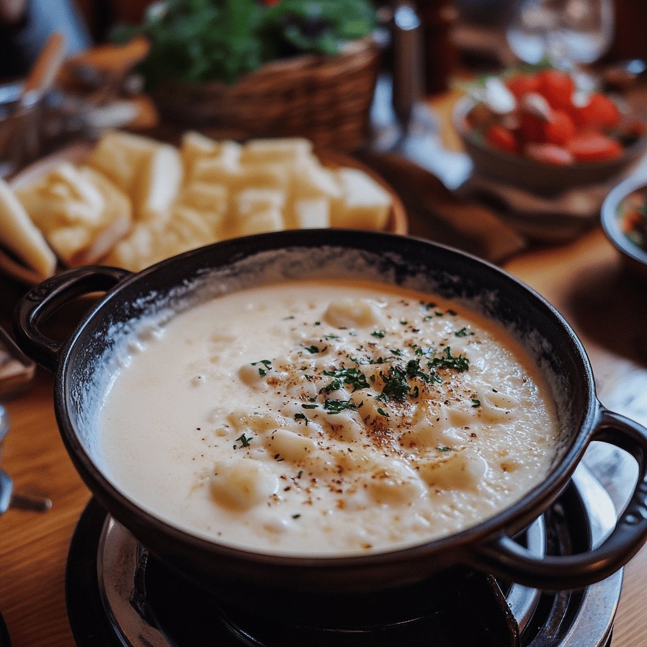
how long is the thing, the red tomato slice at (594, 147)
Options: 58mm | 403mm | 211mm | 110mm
58mm
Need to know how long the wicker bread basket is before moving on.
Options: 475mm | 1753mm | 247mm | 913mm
247mm
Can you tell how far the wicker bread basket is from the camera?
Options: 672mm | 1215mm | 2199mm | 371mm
1215mm
